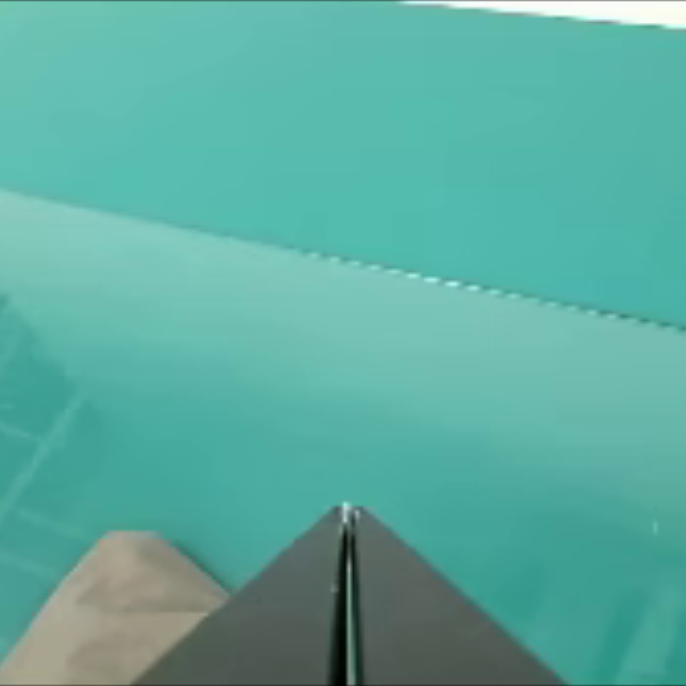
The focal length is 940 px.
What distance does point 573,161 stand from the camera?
2.662 feet

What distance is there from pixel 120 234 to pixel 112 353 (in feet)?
0.449

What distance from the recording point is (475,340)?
2.357ft

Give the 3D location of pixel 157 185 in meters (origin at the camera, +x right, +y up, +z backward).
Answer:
(-0.176, 0.149, -0.891)

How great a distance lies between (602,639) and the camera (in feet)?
1.876

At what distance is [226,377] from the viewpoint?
2.427ft

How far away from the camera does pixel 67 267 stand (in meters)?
0.847

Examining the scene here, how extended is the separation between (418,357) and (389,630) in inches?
23.79

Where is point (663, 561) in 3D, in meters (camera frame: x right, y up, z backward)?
(0.201, -0.138, -0.593)

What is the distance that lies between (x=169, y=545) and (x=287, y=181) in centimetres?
36.4

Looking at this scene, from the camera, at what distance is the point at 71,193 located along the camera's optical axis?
0.908 metres

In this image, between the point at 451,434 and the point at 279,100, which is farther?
the point at 279,100

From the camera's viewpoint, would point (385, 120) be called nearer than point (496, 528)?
No

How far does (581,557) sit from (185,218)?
466 mm

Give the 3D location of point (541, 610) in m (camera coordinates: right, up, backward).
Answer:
(0.124, -0.168, -0.588)

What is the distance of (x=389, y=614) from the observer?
0.397ft

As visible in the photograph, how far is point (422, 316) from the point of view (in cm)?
74.1

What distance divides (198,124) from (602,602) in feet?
1.961

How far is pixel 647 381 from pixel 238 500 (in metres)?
0.302

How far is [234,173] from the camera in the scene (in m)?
0.881
